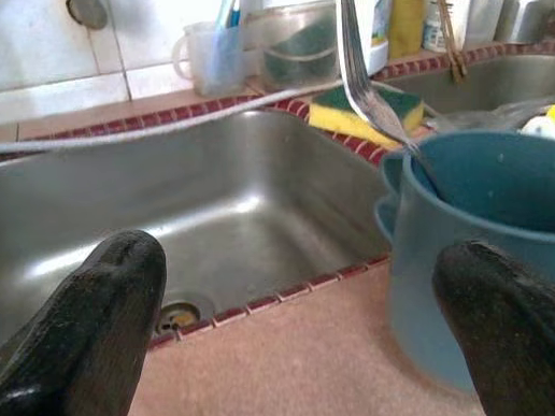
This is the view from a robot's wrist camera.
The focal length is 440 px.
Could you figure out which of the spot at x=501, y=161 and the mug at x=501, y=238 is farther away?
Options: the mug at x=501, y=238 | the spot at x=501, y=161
the spot at x=501, y=161
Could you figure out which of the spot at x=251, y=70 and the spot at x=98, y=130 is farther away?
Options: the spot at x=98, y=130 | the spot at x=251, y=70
the spot at x=251, y=70
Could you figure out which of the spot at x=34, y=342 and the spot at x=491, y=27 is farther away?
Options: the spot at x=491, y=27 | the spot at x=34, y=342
the spot at x=491, y=27
